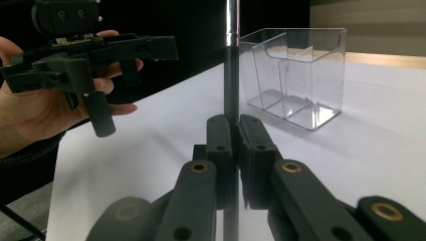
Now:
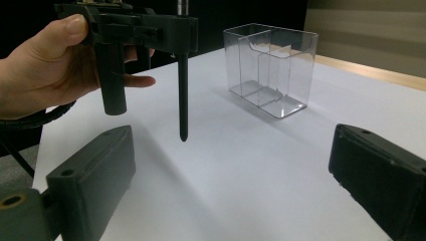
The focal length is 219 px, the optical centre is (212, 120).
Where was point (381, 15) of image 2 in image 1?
[392, 0]
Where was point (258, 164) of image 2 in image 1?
hidden
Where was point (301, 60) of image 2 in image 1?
[331, 61]
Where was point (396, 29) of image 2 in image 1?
[412, 12]
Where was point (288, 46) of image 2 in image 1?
[310, 47]
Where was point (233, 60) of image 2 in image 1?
[249, 71]
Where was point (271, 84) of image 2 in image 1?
[297, 92]
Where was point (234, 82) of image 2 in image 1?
[252, 94]
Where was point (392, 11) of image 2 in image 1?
out of view
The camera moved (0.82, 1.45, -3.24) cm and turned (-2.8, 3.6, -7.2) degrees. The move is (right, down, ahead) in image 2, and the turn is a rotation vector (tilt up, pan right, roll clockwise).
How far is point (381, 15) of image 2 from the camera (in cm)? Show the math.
Same point in image 1: (392, 0)
Lens distortion: small
Corrected for the turn = (392, 0) rotated by (2.8, -3.6, 7.2) degrees = (388, 15)
Disparity in x = 388 - 381 = 7 px, too small to triangulate
Estimated depth: about 110.3 cm
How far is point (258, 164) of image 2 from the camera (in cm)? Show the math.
Same point in image 1: hidden, so can't triangulate
Estimated depth: about 22.9 cm
